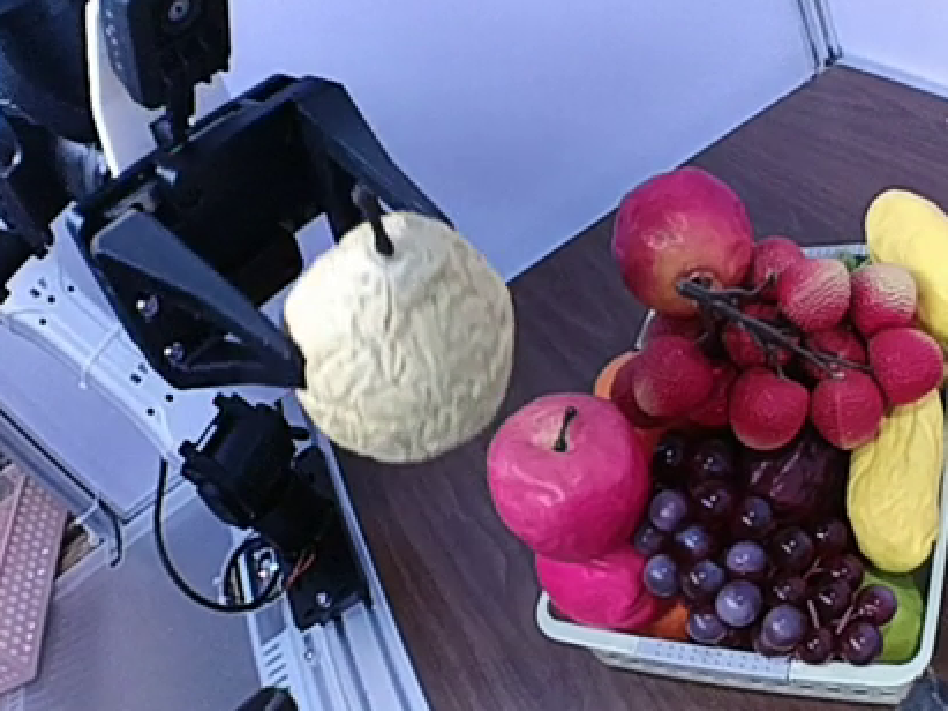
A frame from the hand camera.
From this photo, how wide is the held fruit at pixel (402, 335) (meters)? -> approx. 0.066 m
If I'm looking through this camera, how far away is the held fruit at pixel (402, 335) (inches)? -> approx. 7.7 in
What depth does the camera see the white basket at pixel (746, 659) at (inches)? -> approx. 13.5 in
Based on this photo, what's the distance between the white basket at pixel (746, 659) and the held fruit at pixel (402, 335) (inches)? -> approx. 9.7 in
